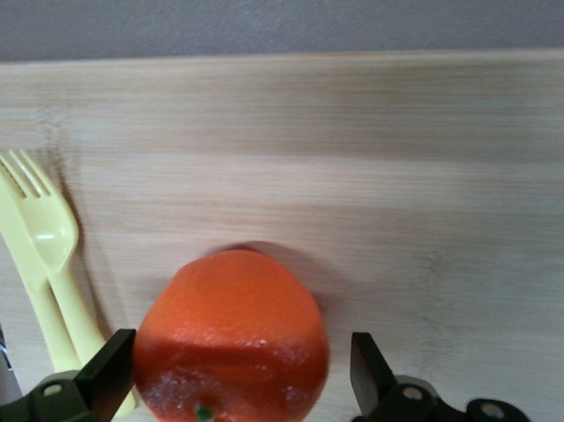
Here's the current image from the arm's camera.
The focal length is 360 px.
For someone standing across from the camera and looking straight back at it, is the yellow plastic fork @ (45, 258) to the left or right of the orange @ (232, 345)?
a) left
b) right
b) right
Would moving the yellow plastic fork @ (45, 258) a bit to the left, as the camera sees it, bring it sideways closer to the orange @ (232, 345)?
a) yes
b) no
b) no
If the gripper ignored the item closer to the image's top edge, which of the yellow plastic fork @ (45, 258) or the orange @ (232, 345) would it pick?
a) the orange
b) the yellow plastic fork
a) the orange
